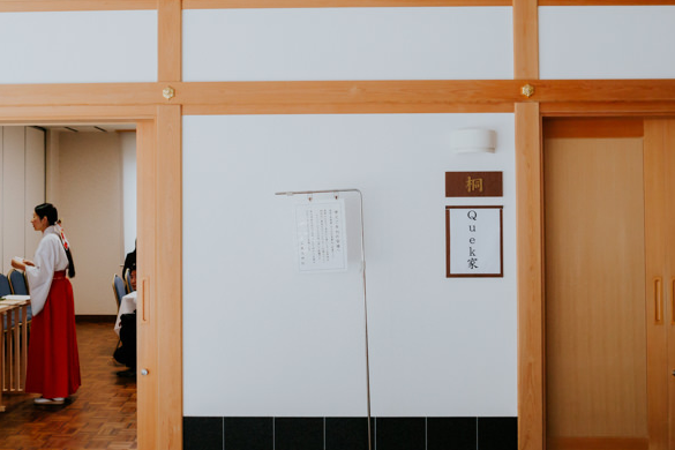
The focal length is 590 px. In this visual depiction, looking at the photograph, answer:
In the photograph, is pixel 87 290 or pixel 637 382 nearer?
pixel 637 382

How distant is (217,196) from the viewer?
3204 millimetres

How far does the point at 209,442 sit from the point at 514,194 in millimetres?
2151

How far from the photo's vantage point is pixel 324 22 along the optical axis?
3249 millimetres

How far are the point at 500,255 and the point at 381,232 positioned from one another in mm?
661

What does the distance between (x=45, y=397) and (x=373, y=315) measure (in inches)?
107

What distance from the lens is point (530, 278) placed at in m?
3.34

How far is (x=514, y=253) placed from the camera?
3.36m

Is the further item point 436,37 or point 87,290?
point 87,290

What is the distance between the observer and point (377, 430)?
3.30 metres

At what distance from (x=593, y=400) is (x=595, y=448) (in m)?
0.26

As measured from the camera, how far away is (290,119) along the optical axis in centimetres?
323

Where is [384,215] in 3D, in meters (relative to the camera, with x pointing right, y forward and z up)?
(0.25, 3.30, 0.06)

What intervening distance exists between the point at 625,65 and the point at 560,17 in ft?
1.46

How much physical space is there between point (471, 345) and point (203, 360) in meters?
1.47

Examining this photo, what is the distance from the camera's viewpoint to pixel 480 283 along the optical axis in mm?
3351

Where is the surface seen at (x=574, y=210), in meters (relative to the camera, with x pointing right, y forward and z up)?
(1.35, 3.56, 0.09)

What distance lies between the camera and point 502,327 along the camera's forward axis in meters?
3.36

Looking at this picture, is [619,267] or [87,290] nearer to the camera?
[619,267]

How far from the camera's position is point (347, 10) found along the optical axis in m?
3.27

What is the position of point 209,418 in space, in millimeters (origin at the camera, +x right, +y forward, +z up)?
(-705, 3224, -1056)
